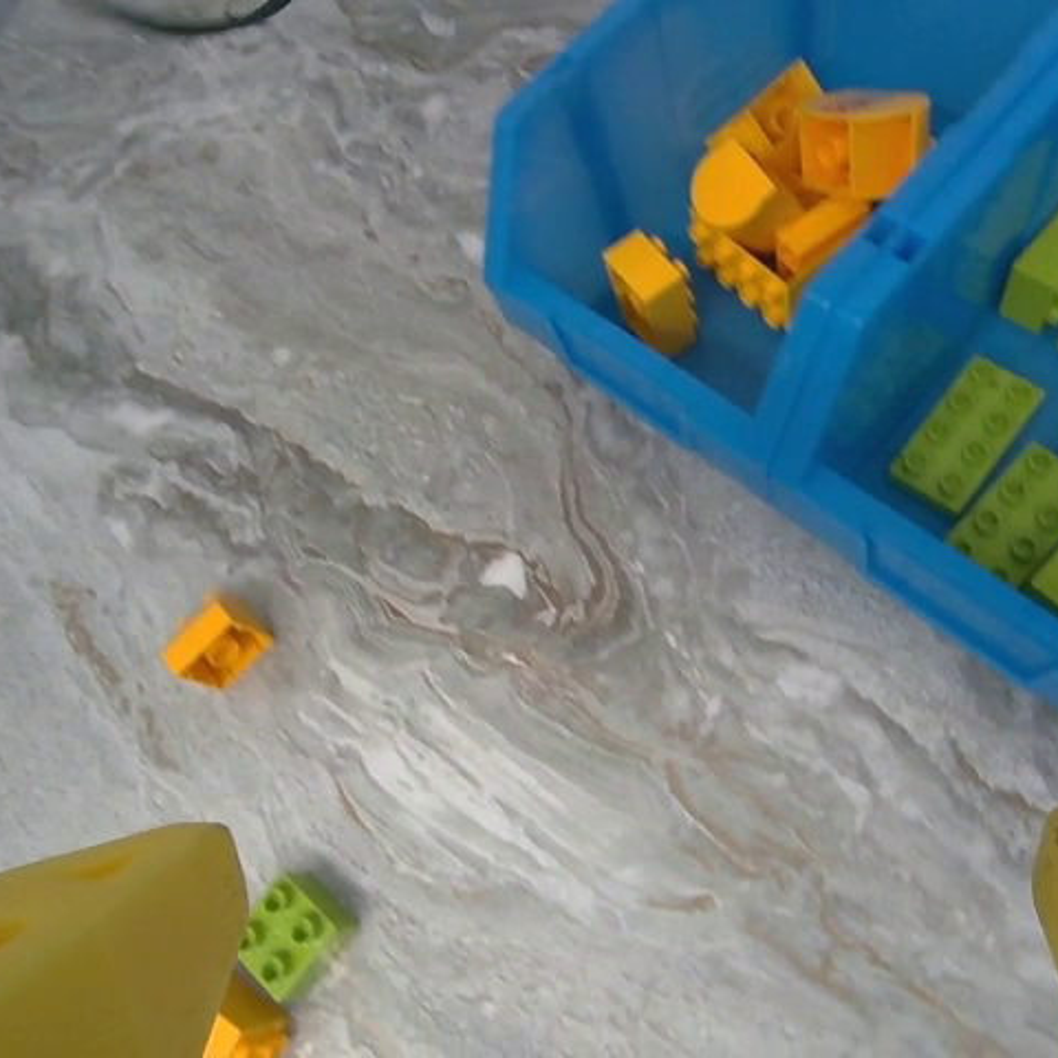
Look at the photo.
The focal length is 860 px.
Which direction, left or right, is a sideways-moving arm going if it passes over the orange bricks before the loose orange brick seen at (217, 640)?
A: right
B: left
B
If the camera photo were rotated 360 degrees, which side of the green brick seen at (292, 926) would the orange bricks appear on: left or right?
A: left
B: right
B
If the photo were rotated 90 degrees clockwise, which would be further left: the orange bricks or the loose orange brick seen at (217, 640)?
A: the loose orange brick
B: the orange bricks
A
